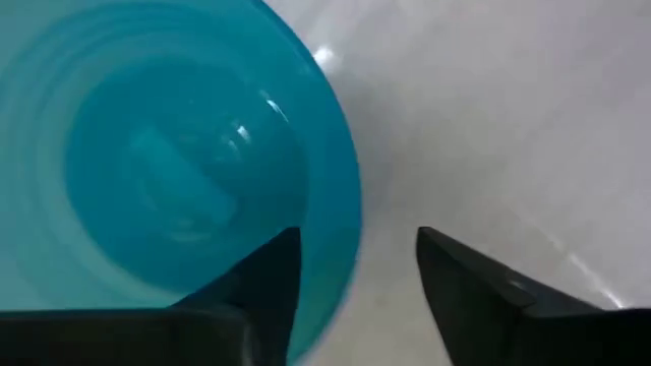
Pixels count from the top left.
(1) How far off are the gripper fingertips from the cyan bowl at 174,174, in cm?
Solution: Something like 7.7 centimeters.
